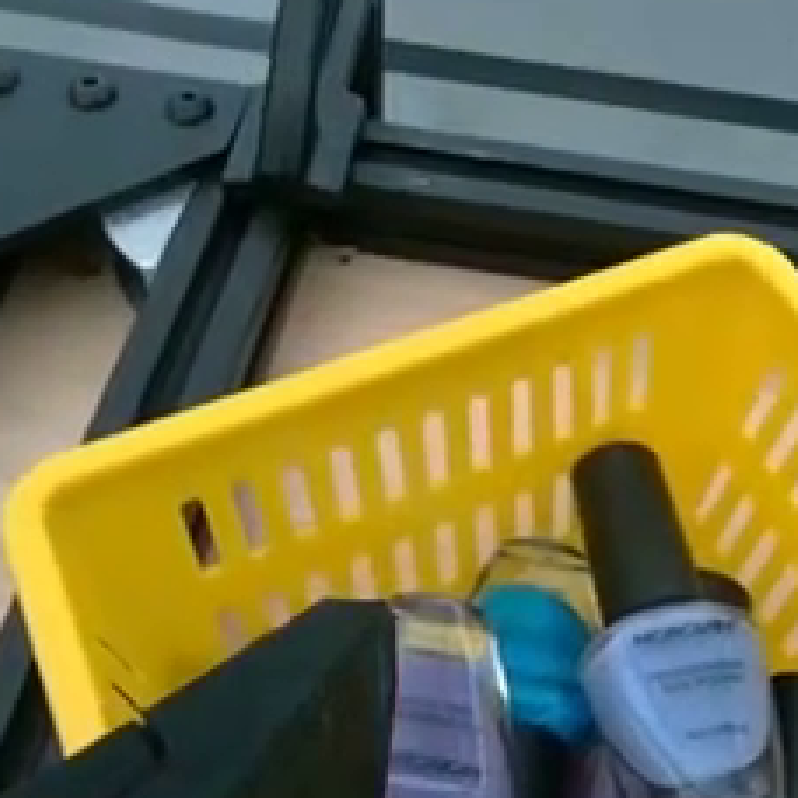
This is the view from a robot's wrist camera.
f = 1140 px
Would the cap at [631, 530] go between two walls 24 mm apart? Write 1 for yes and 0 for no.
1
